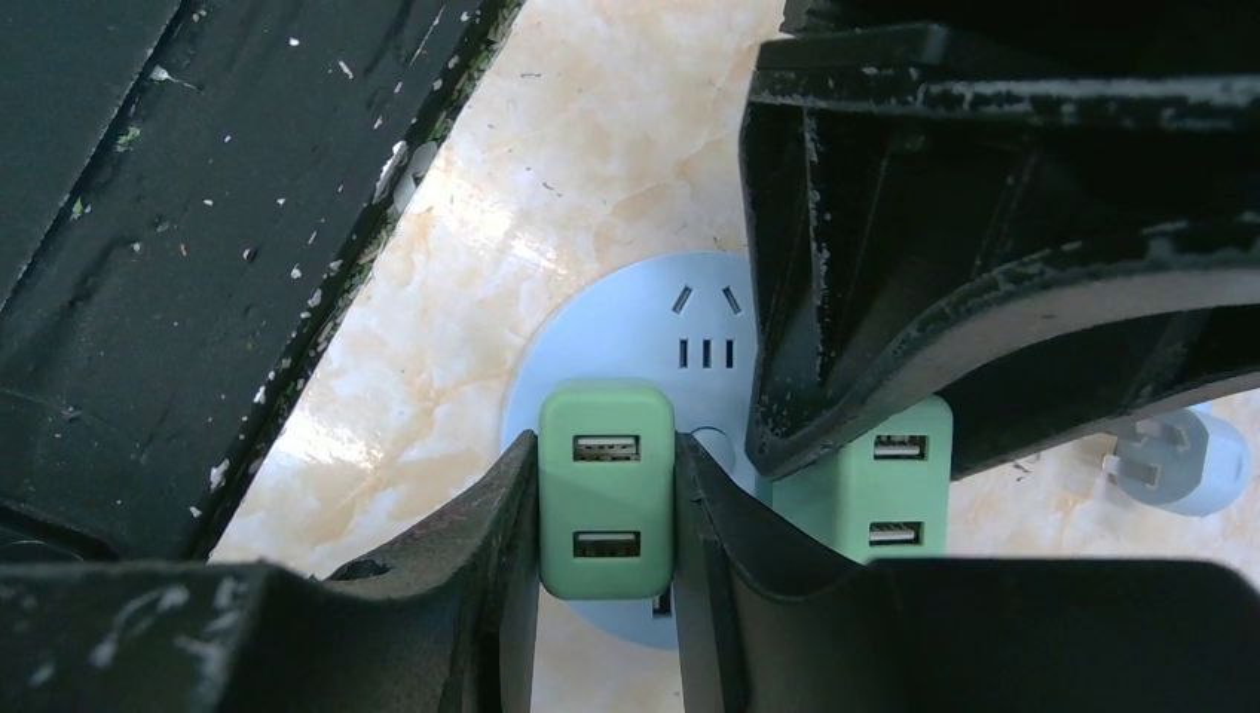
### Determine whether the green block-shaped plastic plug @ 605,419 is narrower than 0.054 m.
yep

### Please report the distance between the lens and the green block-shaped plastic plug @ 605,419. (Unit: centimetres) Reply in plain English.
The camera is separated from the green block-shaped plastic plug @ 605,419 by 11.9 cm.

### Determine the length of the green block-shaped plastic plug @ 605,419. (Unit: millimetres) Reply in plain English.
Taking its longest dimension, the green block-shaped plastic plug @ 605,419 measures about 40 mm.

